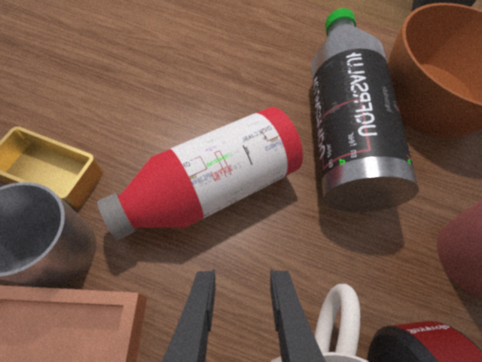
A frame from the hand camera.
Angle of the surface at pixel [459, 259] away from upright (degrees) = 8
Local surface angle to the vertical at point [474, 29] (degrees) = 9
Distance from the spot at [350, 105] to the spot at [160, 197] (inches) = 6.2
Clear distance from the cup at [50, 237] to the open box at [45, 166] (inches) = 0.2
